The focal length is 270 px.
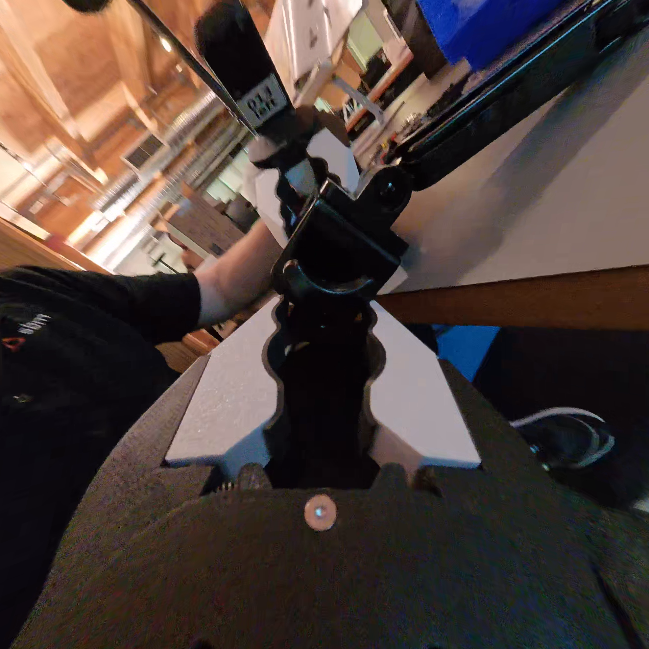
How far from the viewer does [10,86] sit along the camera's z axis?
2761mm

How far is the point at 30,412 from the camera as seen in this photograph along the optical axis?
0.808ft

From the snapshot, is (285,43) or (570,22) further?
(285,43)

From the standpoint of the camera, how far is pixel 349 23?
0.481m

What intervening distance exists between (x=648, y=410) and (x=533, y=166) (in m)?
0.795

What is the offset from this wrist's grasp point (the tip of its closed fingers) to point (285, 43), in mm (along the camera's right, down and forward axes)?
(-97, -679, 519)

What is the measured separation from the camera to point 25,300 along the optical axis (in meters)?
0.319

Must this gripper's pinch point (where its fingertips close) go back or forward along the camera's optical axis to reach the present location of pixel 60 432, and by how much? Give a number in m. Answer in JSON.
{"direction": "forward", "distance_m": 0.098}

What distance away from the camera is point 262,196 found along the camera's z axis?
0.228 meters

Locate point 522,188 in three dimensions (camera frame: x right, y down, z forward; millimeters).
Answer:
(96, -66, 132)

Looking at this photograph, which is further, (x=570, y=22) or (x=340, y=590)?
(x=570, y=22)

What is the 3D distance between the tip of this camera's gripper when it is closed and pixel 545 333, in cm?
97.2

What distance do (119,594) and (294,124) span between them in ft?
0.984

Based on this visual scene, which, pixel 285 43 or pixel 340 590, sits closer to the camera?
pixel 340 590

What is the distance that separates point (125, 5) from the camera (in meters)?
2.828

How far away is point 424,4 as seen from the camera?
0.948ft

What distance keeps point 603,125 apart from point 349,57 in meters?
5.038

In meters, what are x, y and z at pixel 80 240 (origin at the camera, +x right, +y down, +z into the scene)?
(-4.305, -1.487, 4.799)

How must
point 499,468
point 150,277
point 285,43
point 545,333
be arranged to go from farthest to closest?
point 545,333, point 285,43, point 150,277, point 499,468

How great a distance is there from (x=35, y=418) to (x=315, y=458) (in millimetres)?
294

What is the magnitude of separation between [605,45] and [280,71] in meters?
0.865

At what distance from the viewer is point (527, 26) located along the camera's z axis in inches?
10.51

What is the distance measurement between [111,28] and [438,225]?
524.4cm

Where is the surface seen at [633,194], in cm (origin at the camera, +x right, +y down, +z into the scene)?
(10.0, -4.2, 8.8)

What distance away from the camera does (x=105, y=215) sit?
4211 millimetres

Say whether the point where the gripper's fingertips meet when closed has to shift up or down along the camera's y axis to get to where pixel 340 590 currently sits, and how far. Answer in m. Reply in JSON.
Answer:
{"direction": "down", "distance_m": 0.055}

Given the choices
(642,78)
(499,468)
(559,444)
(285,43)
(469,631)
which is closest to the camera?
(469,631)
